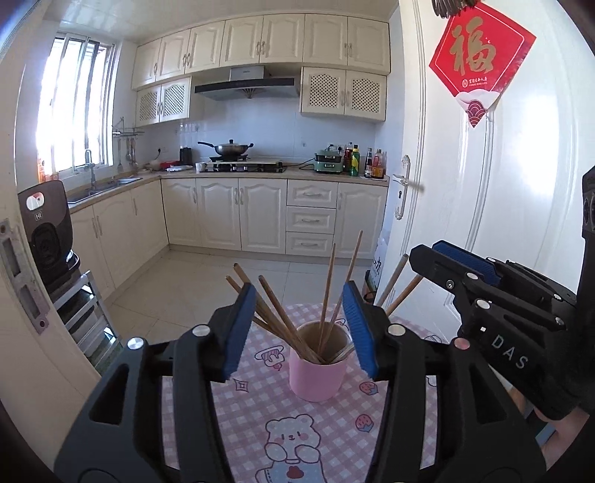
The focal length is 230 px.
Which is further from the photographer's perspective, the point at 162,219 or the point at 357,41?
the point at 162,219

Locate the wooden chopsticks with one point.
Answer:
[327,297]

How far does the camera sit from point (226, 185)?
5.950ft

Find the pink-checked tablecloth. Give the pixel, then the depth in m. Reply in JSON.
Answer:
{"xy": [260, 405], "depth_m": 0.257}

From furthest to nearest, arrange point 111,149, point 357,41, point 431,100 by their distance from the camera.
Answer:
point 111,149 → point 357,41 → point 431,100

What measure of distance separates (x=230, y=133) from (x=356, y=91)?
4.284 feet

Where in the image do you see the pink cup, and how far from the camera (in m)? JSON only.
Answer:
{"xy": [317, 372], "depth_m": 0.235}

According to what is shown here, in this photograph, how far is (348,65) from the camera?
5.044 ft

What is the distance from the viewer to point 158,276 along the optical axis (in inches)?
64.37

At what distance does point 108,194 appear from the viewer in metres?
1.168

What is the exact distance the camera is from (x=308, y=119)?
2.075 m

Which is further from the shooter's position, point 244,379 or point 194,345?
point 244,379

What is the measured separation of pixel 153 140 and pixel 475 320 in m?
2.995

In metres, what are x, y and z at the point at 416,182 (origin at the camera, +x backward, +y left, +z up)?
(-0.725, -0.410, 0.165)

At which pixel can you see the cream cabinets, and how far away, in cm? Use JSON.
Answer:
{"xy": [234, 216], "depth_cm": 191.1}

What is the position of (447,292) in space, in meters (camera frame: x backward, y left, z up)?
(-0.532, -0.414, -0.178)

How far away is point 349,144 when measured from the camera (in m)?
2.133

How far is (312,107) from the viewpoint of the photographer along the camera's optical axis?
178.4 centimetres

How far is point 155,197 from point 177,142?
0.819m

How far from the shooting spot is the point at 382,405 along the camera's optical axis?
0.253 m

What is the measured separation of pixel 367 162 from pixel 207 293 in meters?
1.648
